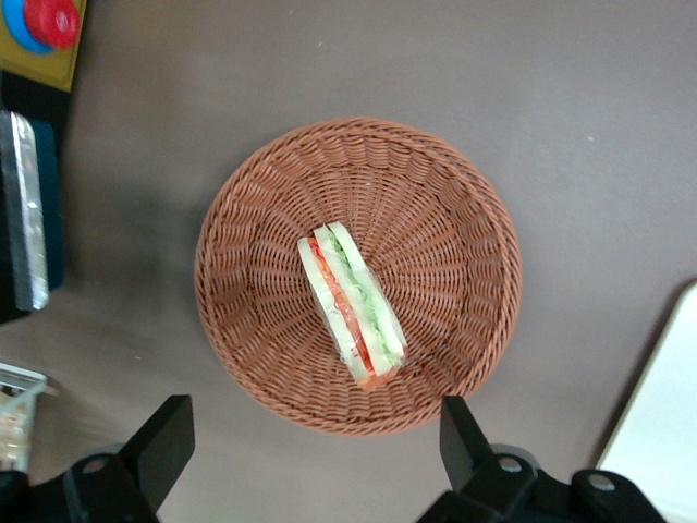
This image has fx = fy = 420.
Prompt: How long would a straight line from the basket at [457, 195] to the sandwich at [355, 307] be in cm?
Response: Roughly 13.5 cm.

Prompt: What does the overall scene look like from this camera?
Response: A round woven basket sits on a plain grey surface with a wrapped sandwich inside it, and two black gripper fingers reach in from the bottom edge. Partly visible items surround it, including a red and blue round object on a yellow surface at the top left, a white-rimmed container at the lower left and a pale flat object at the right.

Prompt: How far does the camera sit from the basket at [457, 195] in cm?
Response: 37.1 cm from the camera.

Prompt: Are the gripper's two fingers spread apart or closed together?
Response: Spread apart

